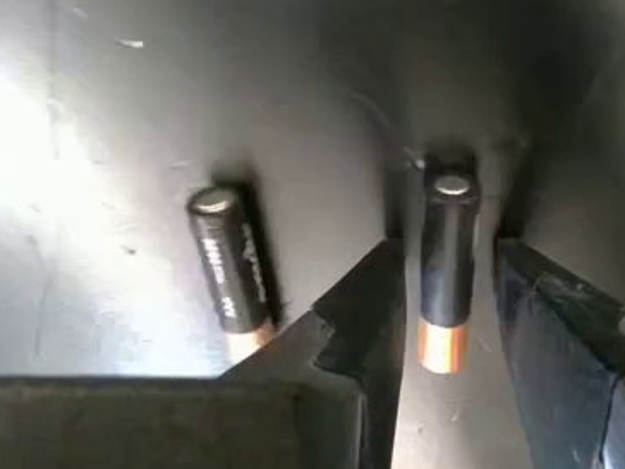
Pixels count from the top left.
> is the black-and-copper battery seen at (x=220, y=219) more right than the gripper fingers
no
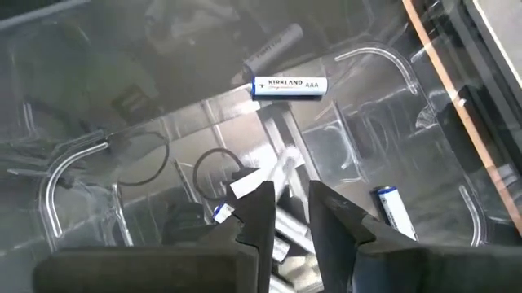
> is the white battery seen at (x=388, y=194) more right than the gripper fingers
yes
